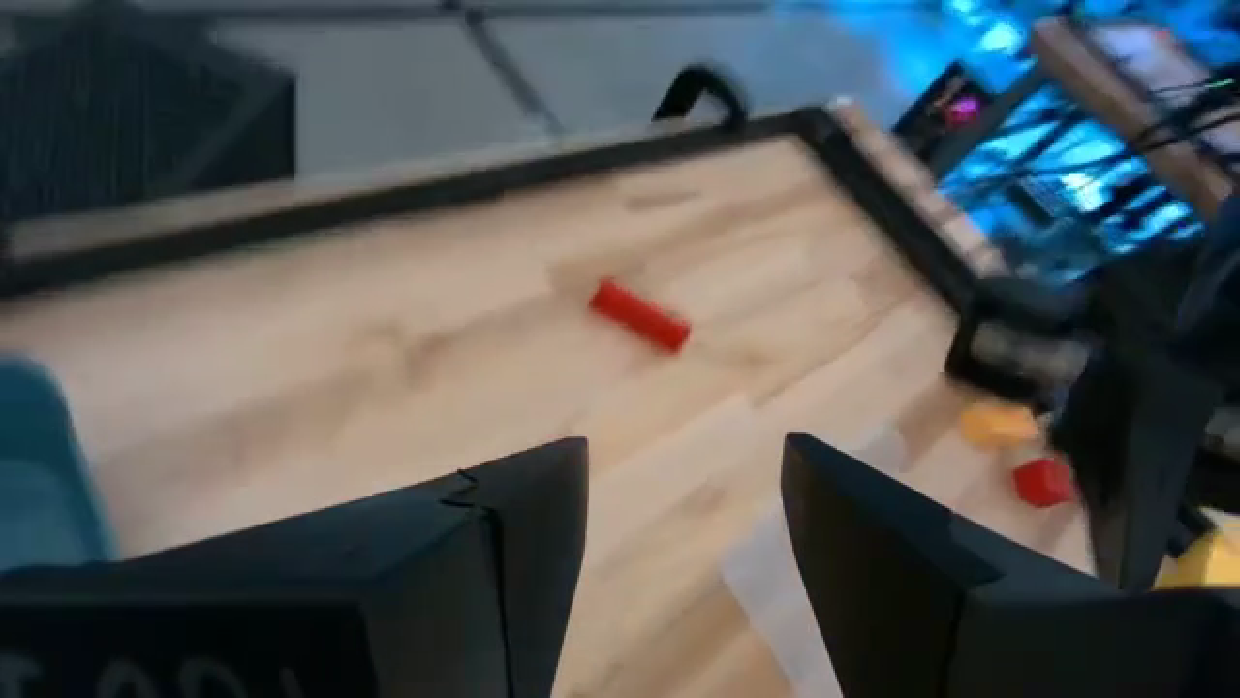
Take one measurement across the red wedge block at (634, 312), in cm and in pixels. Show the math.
True span ≈ 7.5 cm
Opposite edges: (598, 292), (685, 341)
Span in the image = √((685 − 598)² + (341 − 292)²) = 100 px
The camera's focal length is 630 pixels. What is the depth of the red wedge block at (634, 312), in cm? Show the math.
Distance from the camera = focal length × true span ÷ span in the image = 630 × 7.5 ÷ 100 = 47.2 cm
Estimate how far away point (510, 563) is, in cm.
6.6
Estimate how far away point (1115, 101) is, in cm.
154.4
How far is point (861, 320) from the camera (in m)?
0.604
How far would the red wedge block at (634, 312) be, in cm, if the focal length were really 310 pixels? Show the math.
Distance from the camera = focal length × true span ÷ span in the image = 310 × 7.5 ÷ 100 = 23.2 cm
